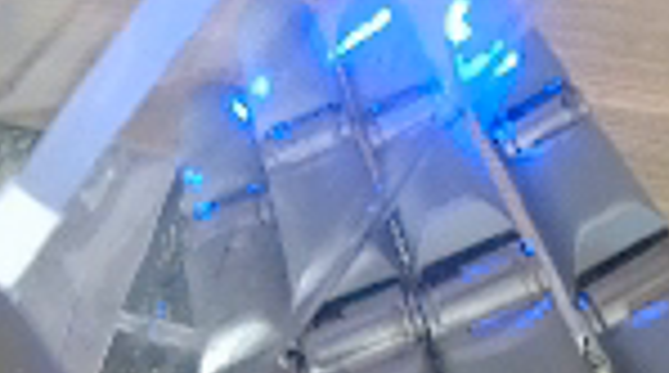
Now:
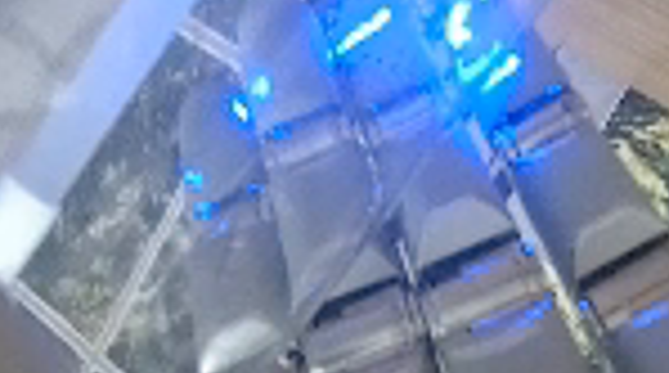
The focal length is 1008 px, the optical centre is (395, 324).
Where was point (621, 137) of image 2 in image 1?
hidden
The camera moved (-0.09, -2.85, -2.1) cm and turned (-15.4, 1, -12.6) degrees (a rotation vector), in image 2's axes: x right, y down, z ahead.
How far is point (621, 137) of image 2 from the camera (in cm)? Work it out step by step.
Match in image 1: hidden, so can't triangulate
Estimated depth ≈ 52.2 cm
